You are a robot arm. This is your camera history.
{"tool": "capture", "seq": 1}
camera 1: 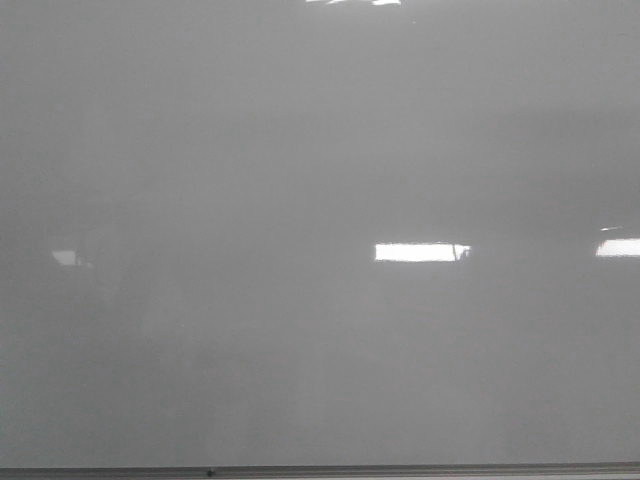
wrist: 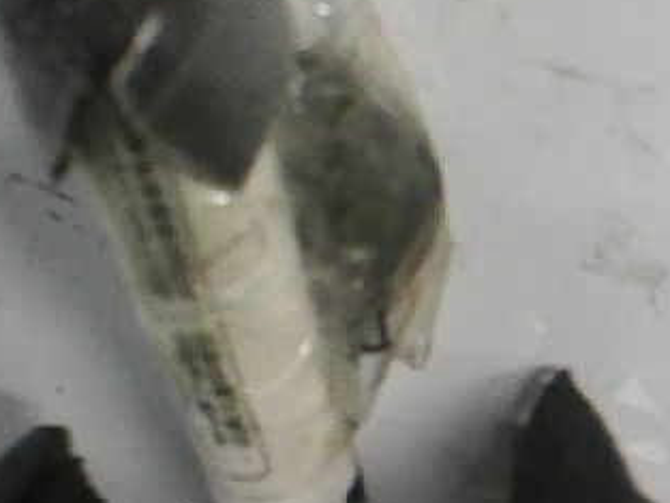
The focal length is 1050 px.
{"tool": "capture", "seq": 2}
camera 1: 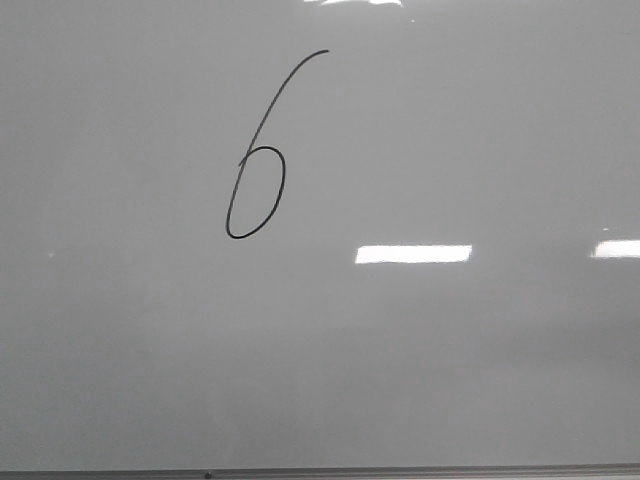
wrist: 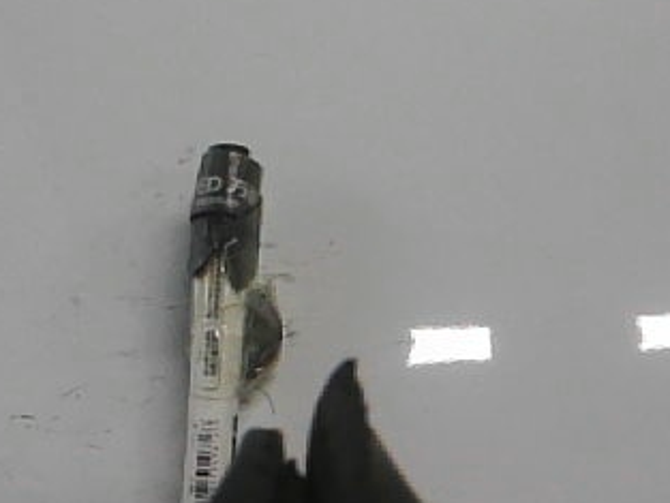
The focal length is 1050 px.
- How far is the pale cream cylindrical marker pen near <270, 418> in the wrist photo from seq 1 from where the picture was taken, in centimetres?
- About 9.4 cm.
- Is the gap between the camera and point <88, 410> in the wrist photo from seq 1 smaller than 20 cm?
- Yes.
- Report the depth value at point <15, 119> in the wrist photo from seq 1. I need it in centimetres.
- About 10.9 cm.
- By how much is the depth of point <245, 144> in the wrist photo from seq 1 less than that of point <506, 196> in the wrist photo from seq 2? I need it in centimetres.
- 26.2 cm.
